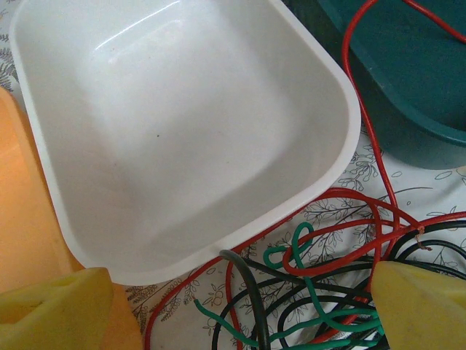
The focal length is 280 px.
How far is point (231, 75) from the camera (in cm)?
22.8
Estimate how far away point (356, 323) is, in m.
0.154
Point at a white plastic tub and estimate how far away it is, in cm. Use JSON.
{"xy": [191, 120], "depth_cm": 22.2}
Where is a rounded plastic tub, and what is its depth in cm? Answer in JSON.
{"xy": [408, 65], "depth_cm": 20.5}
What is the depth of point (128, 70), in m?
0.250
